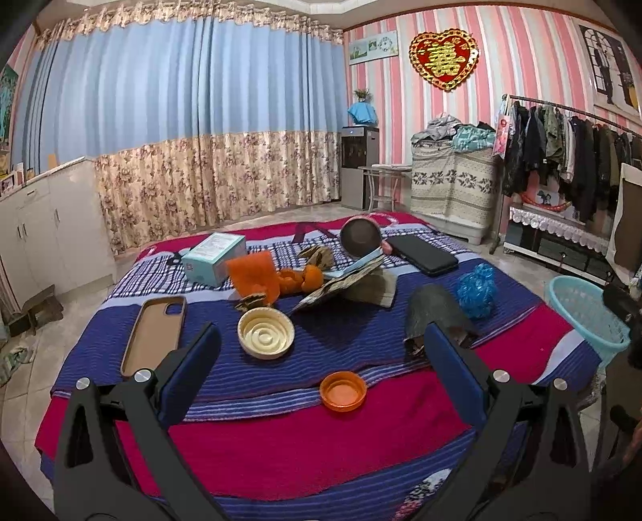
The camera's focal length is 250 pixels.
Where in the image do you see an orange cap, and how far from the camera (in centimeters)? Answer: (343, 391), 19.5 cm
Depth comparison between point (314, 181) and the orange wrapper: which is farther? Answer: point (314, 181)
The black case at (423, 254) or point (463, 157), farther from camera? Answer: point (463, 157)
